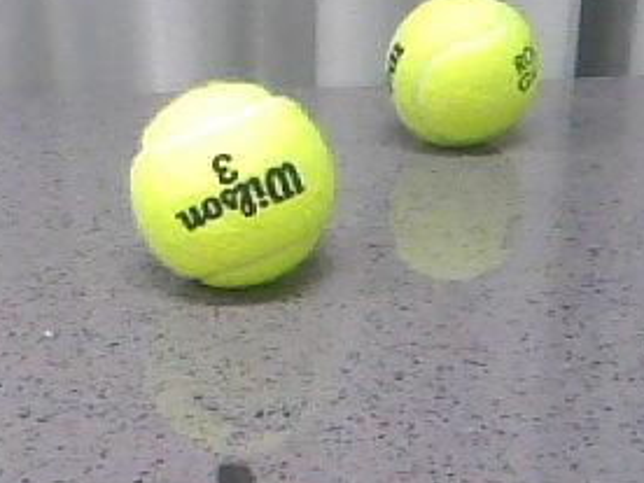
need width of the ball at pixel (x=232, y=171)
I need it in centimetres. Approximately 6.5 cm
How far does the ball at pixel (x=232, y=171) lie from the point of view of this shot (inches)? Approximately 13.9 in
